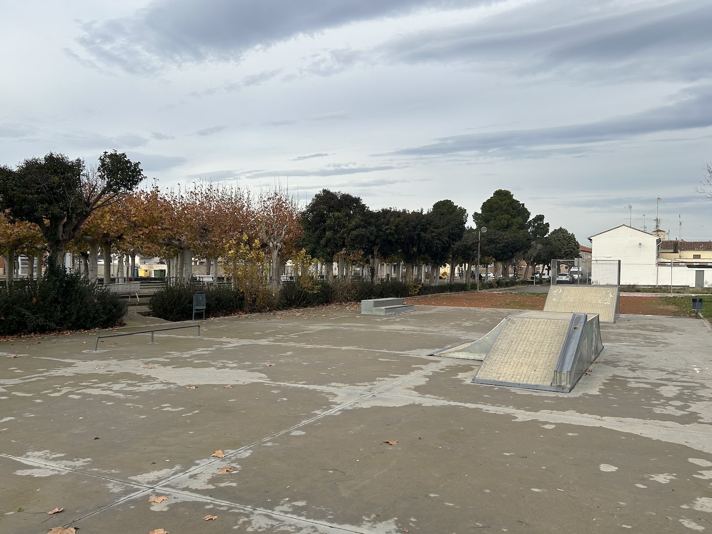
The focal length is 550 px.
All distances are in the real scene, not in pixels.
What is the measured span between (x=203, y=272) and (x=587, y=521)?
70005mm

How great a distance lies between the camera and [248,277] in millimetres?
21358

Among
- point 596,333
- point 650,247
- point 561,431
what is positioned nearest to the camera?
point 561,431

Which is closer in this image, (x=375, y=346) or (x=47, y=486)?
(x=47, y=486)

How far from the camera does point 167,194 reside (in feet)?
133

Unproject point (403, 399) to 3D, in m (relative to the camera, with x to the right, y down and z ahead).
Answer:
(0.64, 1.77, 7.34)

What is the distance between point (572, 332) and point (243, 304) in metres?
14.6

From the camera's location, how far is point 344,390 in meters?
7.78

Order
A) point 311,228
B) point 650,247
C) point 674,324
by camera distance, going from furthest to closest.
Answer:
point 650,247 > point 311,228 > point 674,324

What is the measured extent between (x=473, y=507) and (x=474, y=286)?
156 feet

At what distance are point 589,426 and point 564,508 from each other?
7.95ft

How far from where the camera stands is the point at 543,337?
949cm

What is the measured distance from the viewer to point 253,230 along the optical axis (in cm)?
3917

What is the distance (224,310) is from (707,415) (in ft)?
54.4

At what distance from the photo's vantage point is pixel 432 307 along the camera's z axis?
2636 cm

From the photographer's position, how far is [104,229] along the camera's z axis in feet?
99.7

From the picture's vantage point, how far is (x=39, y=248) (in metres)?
32.3

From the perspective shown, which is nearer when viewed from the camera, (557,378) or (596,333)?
(557,378)

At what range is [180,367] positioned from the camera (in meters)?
9.71

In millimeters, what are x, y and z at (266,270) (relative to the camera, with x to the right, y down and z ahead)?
(-3534, 155, 22001)

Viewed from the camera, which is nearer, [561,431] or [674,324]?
[561,431]

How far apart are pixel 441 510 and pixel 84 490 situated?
8.94ft

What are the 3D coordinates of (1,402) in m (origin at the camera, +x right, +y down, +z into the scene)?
(-4.49, 1.73, 7.13)
